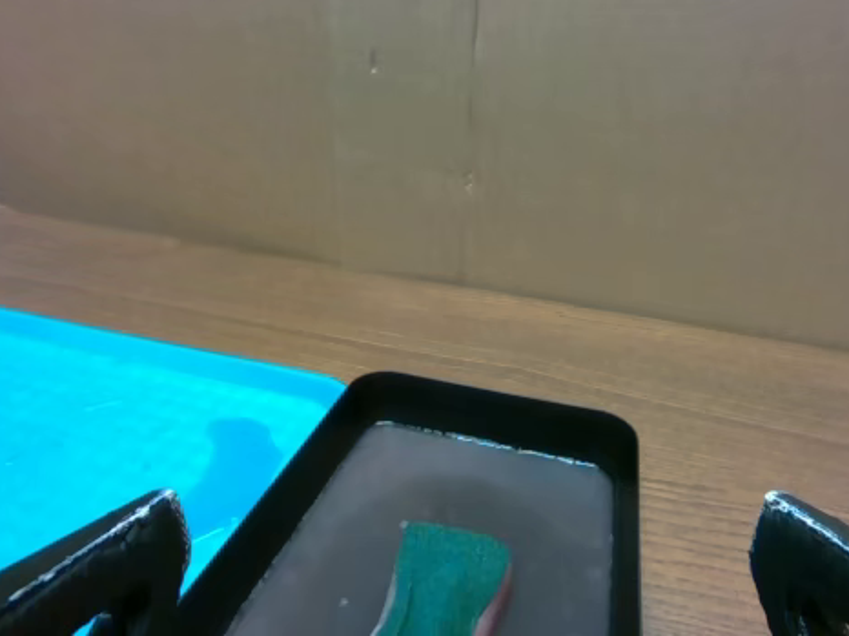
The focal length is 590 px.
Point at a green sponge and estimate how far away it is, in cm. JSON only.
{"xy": [454, 564], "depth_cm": 30.1}
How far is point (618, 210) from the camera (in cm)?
57.6
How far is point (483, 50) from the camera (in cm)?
54.3
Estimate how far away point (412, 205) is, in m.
0.632
